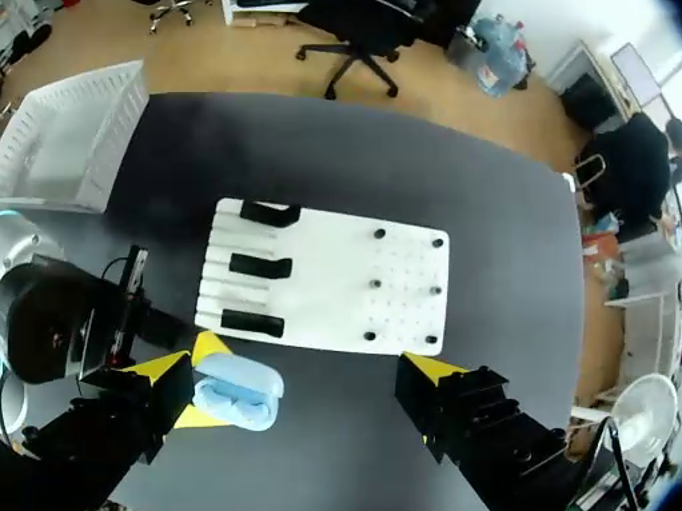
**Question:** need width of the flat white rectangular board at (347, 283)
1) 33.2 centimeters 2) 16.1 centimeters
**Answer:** 2

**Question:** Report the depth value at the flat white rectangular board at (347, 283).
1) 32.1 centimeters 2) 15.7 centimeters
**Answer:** 1

